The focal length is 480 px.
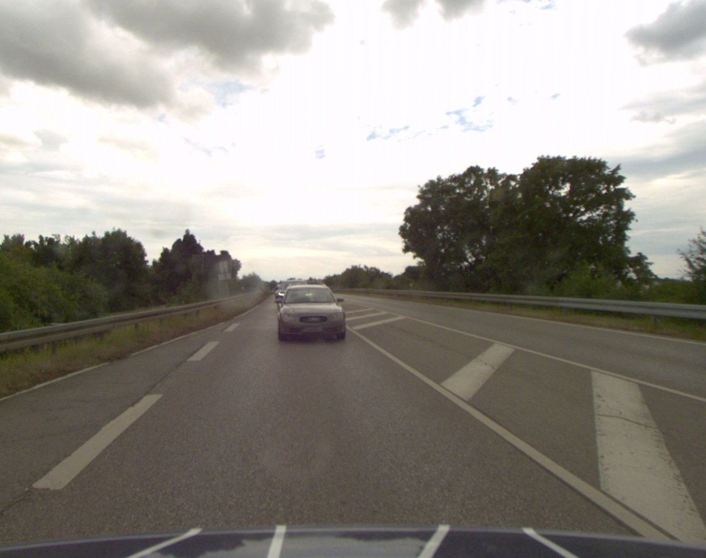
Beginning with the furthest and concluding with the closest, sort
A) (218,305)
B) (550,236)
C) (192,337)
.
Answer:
(550,236) → (218,305) → (192,337)

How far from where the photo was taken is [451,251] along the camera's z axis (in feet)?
126

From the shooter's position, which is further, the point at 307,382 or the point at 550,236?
the point at 550,236

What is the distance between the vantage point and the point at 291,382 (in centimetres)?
776

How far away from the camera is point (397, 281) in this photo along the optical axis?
56936mm

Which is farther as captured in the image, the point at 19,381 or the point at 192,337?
the point at 192,337

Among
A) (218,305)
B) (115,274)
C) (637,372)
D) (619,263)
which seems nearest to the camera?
(637,372)

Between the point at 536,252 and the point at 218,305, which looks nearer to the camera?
the point at 218,305

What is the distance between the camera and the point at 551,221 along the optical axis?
2806cm

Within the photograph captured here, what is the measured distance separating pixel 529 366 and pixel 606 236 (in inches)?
806

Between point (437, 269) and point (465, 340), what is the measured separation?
2406cm

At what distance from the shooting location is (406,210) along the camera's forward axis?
3873 centimetres

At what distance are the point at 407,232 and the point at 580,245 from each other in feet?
43.5

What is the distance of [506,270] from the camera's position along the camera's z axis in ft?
96.1

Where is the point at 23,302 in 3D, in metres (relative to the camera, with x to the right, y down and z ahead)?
(-16.78, 1.18, 22.12)

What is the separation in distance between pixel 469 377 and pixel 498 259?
22124mm

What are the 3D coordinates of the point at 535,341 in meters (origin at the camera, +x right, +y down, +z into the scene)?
(4.33, 1.55, 12.65)

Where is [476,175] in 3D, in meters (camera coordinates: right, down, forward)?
(8.70, -7.57, 37.32)

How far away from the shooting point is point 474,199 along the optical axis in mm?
35348

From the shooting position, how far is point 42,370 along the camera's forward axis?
7943 mm

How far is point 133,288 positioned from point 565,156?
45293 millimetres

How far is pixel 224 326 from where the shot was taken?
1778cm

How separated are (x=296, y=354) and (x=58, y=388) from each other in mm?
4961
